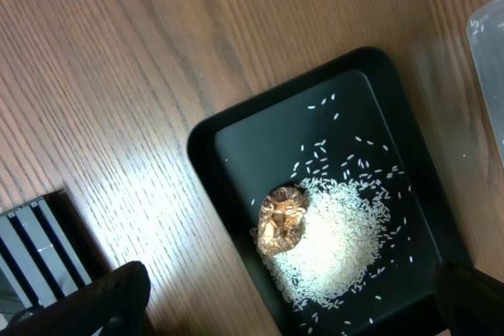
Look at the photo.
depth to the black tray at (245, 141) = 28.4 cm
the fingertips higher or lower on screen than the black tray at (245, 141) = Lower
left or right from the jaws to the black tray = Left
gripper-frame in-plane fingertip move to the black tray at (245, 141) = 4.3 cm to the left, 3.0 cm down
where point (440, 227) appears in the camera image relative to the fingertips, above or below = Above
